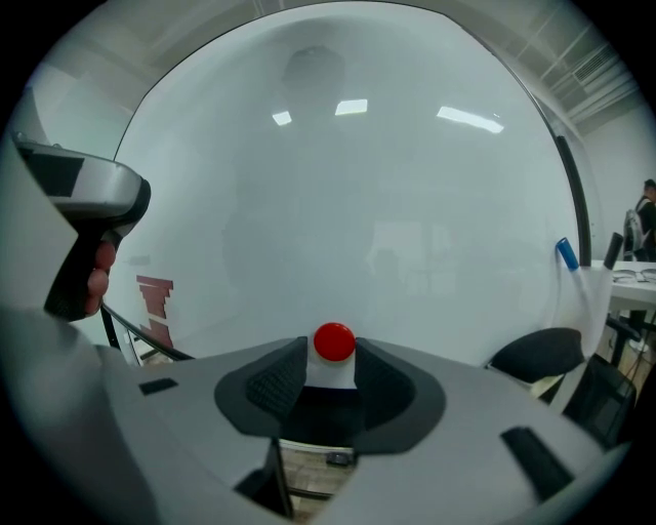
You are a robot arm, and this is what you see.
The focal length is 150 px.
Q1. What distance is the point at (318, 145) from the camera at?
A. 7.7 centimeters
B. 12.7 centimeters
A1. B. 12.7 centimeters

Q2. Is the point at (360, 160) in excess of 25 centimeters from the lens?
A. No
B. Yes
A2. A. No

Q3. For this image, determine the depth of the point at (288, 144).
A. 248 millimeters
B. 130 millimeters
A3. B. 130 millimeters

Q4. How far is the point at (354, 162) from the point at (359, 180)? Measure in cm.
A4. 1.9 centimeters

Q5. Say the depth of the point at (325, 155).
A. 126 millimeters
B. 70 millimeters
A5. A. 126 millimeters

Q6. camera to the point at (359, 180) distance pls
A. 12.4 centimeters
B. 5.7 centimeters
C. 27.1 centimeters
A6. A. 12.4 centimeters

